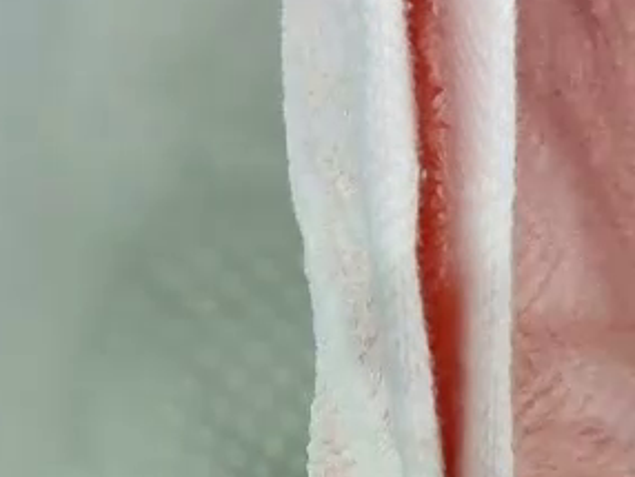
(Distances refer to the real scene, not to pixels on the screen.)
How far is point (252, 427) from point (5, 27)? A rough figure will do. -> Just about 31 cm.
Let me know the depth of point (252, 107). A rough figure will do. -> Looks like 51 cm.
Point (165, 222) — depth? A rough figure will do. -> It's roughly 50 cm from the lens.
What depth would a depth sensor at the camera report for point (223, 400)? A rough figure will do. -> It's roughly 52 cm from the lens.
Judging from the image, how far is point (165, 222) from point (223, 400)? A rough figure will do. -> Around 12 cm.
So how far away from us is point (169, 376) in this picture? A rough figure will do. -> I'd estimate 51 cm.
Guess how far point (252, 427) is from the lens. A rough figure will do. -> It's 52 cm away.
